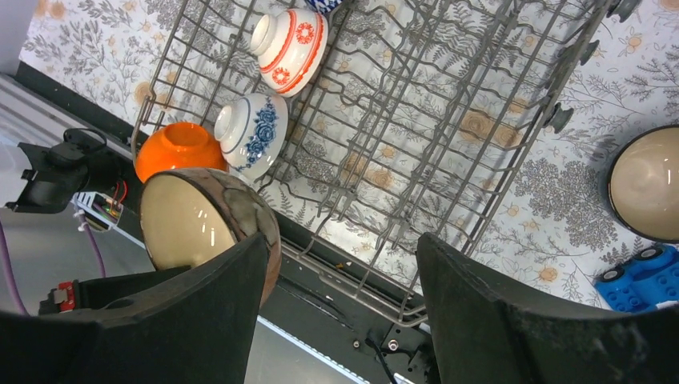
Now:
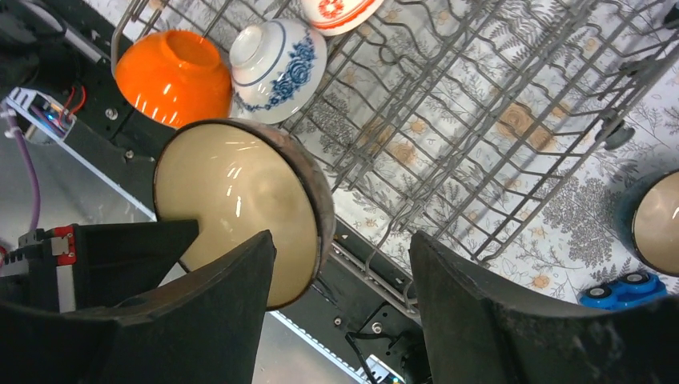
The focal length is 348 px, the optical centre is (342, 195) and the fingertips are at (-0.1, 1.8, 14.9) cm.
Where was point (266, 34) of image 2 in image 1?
[235, 109]
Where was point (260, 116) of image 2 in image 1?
[247, 174]
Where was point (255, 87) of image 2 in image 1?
[237, 152]
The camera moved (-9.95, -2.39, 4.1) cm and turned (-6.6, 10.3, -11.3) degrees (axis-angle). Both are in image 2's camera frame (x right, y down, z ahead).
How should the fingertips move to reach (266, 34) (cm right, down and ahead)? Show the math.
Match in image 1: (235, 109)
Lens distortion: small
Corrected for the turn = (235, 109) rotated by (6.6, -10.3, 11.3) degrees = (182, 29)
Parallax in x = 182 - 266 = -84 px
Pixels from centre = 182 - 342 = -160 px
Depth = (focal length · move right - pixels from centre · move ahead) / parallax = (348 · (-9.95) - (-160) · 4.1) / (-84) = (-3462.6 - (-656)) / (-84) = -2806.6 / (-84) = 33.4 cm
Right of the camera ≈ -7.4 cm
Down from the camera ≈ -15.7 cm
Offset = (right, down, depth) - fingertips = (-7.4, -15.7, 33.4) - (-0.1, 1.8, 14.9) = (-7.3, -17.5, 18.5) cm
Would closing now pinch that exact spot? no
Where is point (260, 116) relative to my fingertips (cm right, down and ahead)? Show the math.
Match in image 1: (247, 174)
Lens distortion: small
Corrected for the turn = (247, 174) rotated by (6.6, -10.3, 11.3) degrees = (184, 104)
Parallax in x = 184 - 260 = -76 px
Pixels from centre = 184 - 342 = -158 px
Depth = (focal length · move right - pixels from centre · move ahead) / parallax = (348 · (-9.95) - (-158) · 4.1) / (-76) = (-3462.6 - (-647.8)) / (-76) = -2814.8 / (-76) = 37.0 cm
Right of the camera = (x - centre x) · depth / focal length = (260 - 342) · 37.0 / 348 = -8.7 cm
Down from the camera = (y - centre y) · depth / focal length = (116 - 195) · 37.0 / 348 = -8.4 cm
Offset = (right, down, depth) - fingertips = (-8.7, -8.4, 37.0) - (-0.1, 1.8, 14.9) = (-8.6, -10.2, 22.1) cm
Would closing now pinch that exact spot? no
